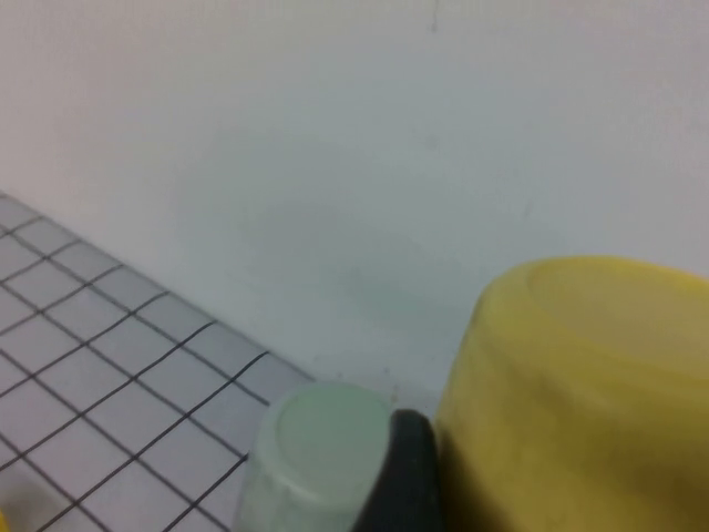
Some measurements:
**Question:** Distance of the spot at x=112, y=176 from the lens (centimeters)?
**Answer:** Approximately 45.8 centimeters

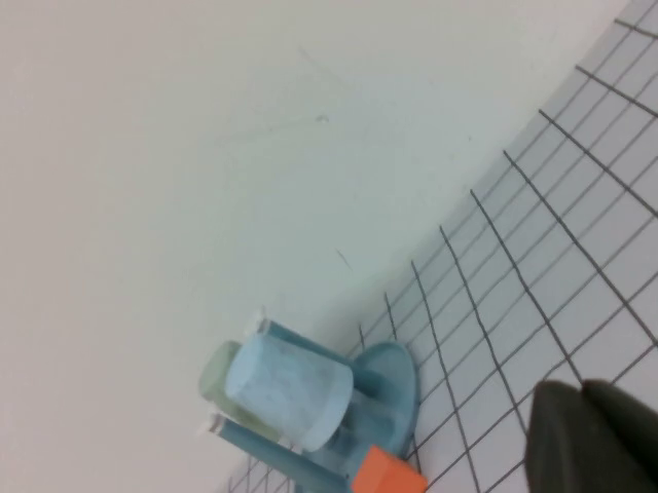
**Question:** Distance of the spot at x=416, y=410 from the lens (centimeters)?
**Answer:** Approximately 46.4 centimeters

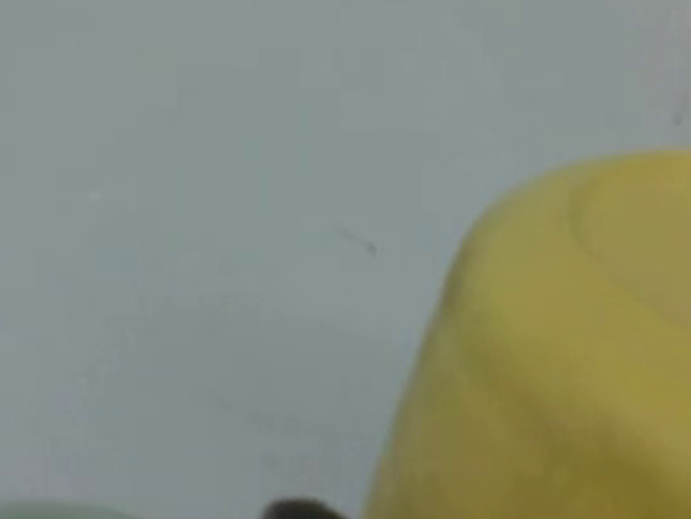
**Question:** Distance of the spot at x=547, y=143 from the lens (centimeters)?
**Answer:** Approximately 25.0 centimeters

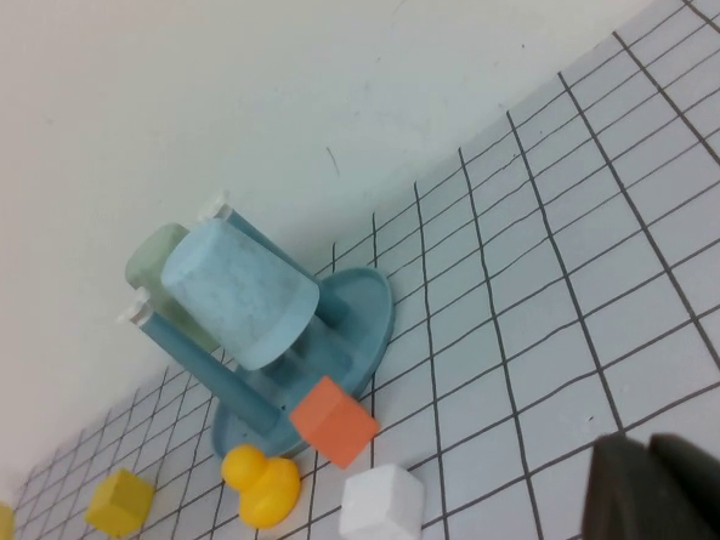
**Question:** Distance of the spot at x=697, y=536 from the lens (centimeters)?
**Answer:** Approximately 8.5 centimeters

